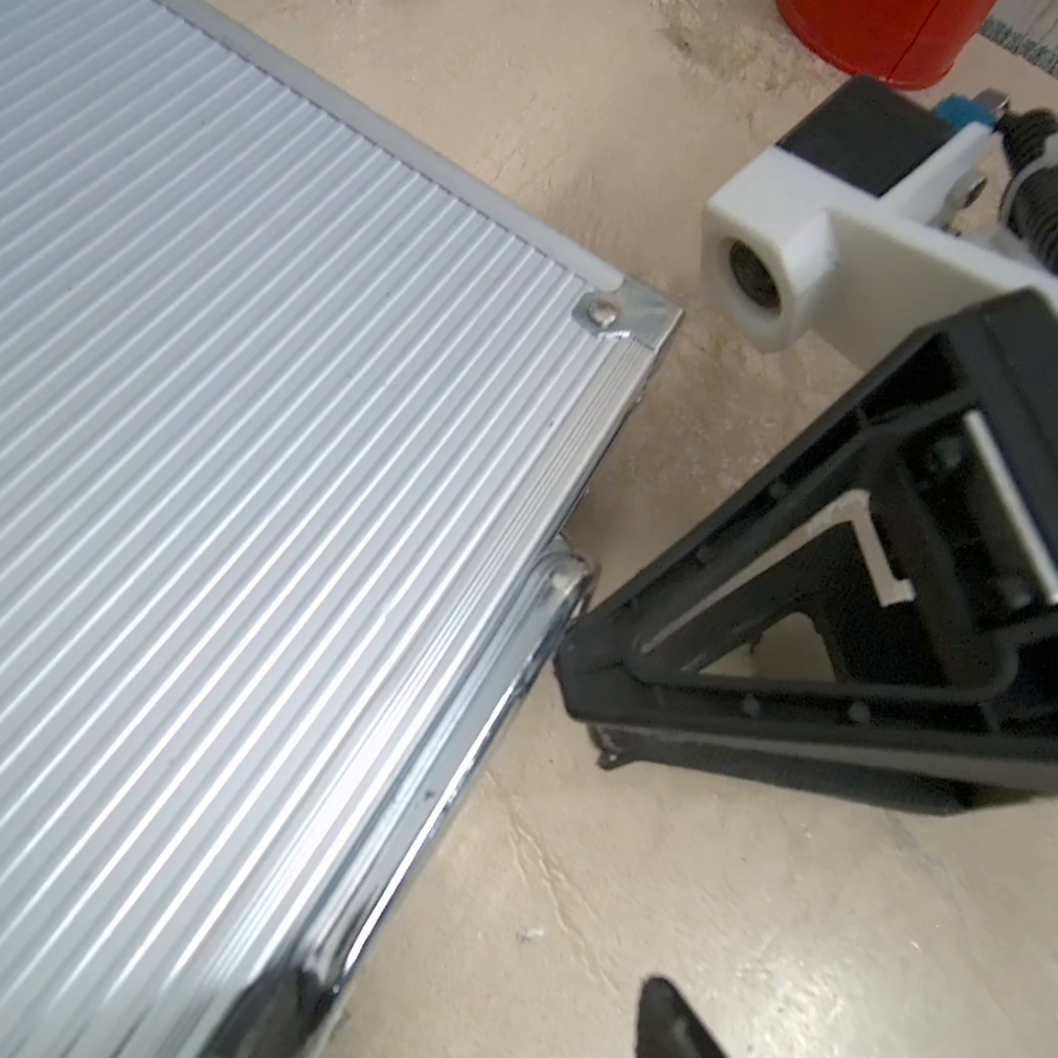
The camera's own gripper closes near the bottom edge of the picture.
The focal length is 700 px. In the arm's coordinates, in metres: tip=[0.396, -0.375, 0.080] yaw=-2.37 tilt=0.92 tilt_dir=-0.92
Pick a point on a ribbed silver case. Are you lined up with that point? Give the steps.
Ribbed silver case: pixel (59, 421)
Going straight down, the gripper lands at: (433, 993)
Error right in the image ≈ -0.075 m
Error up in the image ≈ 0.087 m
Image right, in the arm's axes = (cos(yaw), sin(yaw)) = (cos(-2.37), sin(-2.37)) = (-0.717, -0.697)
Image up, in the arm's axes = (-sin(yaw), cos(yaw)) = (0.697, -0.717)
Move = error right × image right + error up × image up = -0.075 × (-0.717, -0.697) + 0.087 × (0.697, -0.717) = (0.114, -0.010) m
New position = tip + move = (0.396, -0.375) + (0.114, -0.010) = (0.510, -0.385) m
Distance to move = √(0.114² + (-0.010)²) = 0.114 m
Lined up (within 0.02 m)? 0.114 ≥ 0.02, so no
